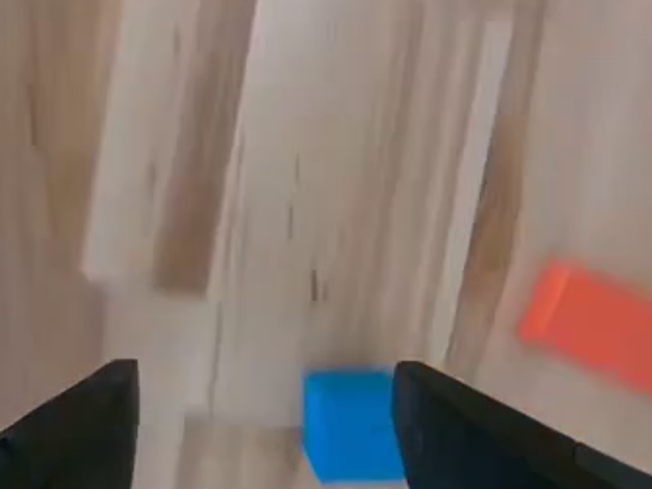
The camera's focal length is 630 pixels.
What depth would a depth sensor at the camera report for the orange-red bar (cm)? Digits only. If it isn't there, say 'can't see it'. 23.3
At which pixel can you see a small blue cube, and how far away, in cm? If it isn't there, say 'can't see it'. (352,427), 20.3 centimetres
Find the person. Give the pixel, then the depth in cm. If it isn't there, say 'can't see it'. can't see it
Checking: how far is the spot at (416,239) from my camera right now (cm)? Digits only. 22.9
